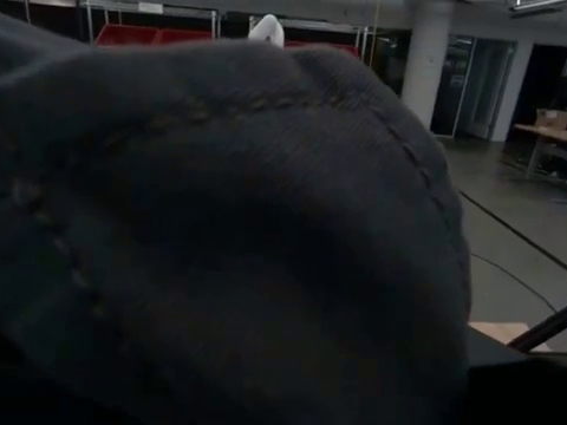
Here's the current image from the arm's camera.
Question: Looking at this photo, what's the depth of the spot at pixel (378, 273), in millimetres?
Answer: Around 57 millimetres.

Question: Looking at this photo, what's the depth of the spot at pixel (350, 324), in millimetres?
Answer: Around 56 millimetres.

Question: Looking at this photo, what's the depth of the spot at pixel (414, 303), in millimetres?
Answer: Around 58 millimetres.

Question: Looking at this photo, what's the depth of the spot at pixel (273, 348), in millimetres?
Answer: Around 53 millimetres.

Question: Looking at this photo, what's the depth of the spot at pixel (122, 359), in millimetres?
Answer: Around 47 millimetres.

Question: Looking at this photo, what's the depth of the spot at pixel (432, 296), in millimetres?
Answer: Around 59 millimetres.

